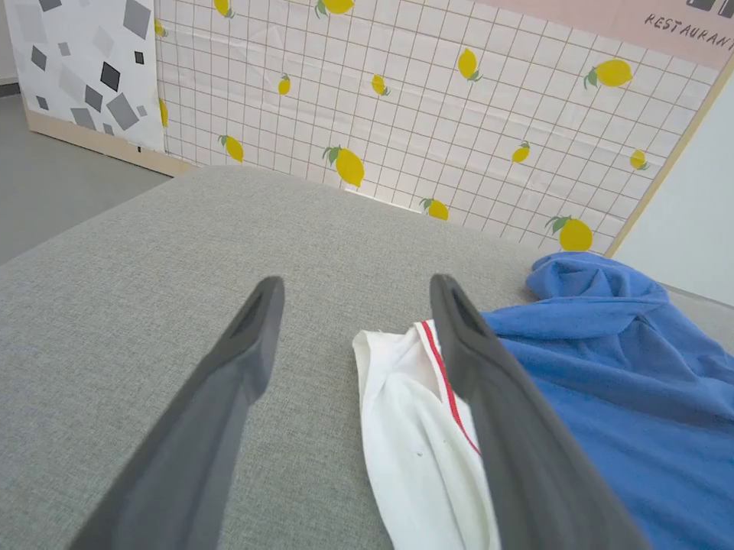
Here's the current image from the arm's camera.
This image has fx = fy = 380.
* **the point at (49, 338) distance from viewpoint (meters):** 0.212
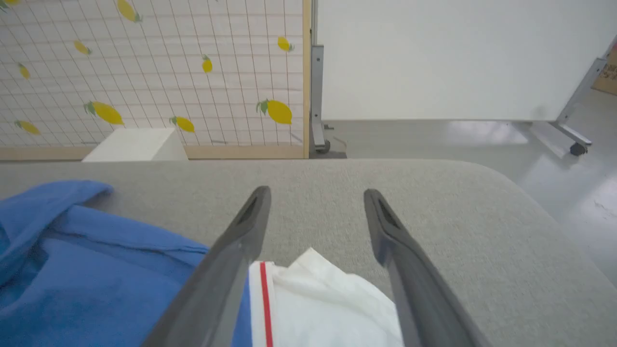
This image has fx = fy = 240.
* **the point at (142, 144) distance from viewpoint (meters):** 0.751
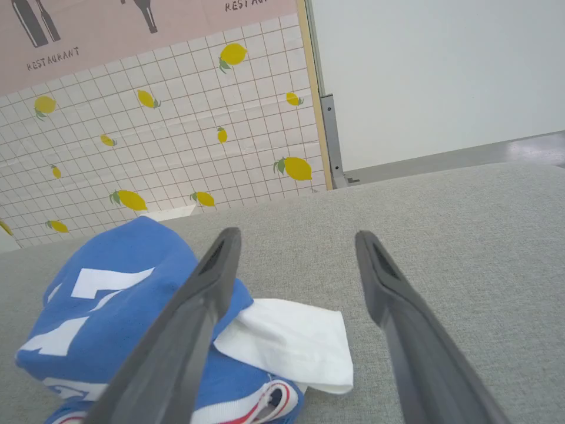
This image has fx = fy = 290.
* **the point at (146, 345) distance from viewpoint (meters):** 0.061
